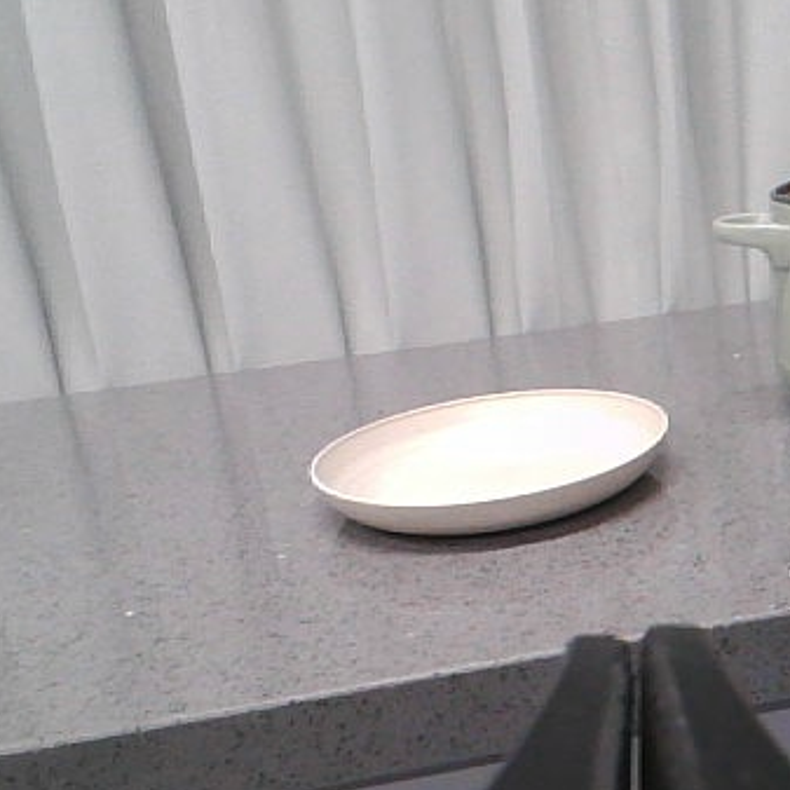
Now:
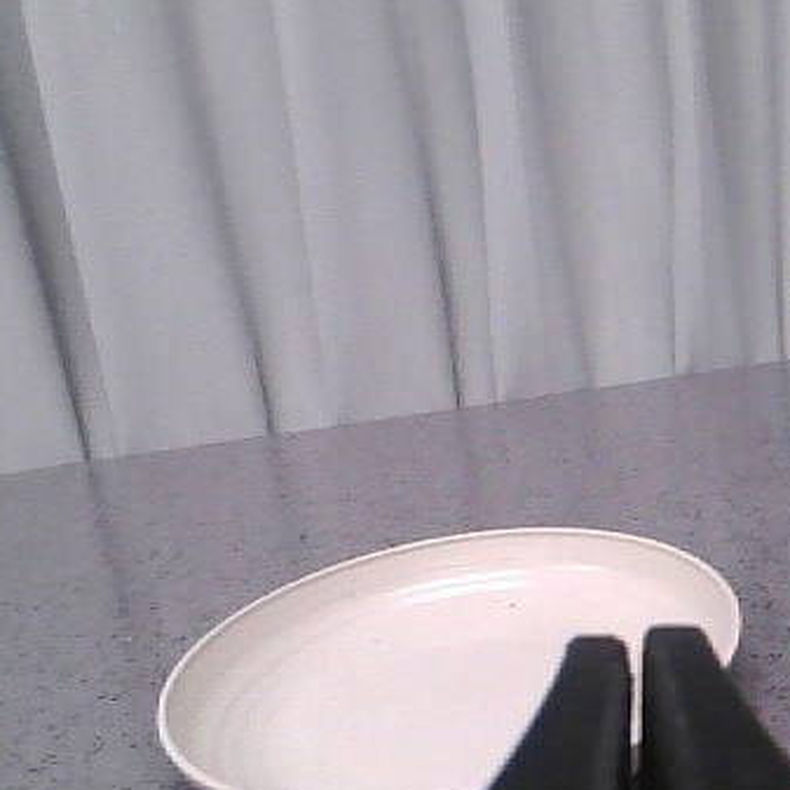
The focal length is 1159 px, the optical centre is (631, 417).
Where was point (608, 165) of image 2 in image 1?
[608, 148]
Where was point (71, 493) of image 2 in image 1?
[205, 393]
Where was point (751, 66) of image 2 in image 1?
[720, 71]
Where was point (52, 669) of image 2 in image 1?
[223, 479]
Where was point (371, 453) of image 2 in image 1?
[426, 365]
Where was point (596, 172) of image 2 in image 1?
[599, 154]
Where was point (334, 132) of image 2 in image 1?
[398, 123]
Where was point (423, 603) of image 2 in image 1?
[468, 435]
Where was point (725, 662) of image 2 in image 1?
[654, 444]
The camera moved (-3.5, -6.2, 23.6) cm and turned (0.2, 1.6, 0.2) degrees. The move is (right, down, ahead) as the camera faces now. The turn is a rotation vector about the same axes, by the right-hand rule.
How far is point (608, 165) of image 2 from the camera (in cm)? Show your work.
Match in image 1: (608, 148)
Lens distortion: small
With the camera's turn undone = (608, 148) rotated by (-0.2, -1.6, -0.2) degrees = (575, 152)
Disparity in x = 575 - 608 = -33 px
Pixels from centre = 575 - 631 = -56 px
Depth = (focal length * move right - pixels from centre * move ahead) / disparity = (1159 * (-3.5) - (-56) * 23.6) / (-33) = (-4056.5 - (-1321.6)) / (-33) = -2734.9 / (-33) = 82.9 cm
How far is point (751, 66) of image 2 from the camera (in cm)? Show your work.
Match in image 1: (720, 71)
Lens distortion: small
With the camera's turn undone = (720, 71) rotated by (-0.2, -1.6, -0.2) degrees = (686, 76)
Disparity in x = 686 - 751 = -65 px
Pixels from centre = 686 - 631 = 55 px
Depth = (focal length * move right - pixels from centre * move ahead) / disparity = (1159 * (-3.5) - 55 * 23.6) / (-65) = (-4056.5 - 1298) / (-65) = -5354.5 / (-65) = 82.4 cm
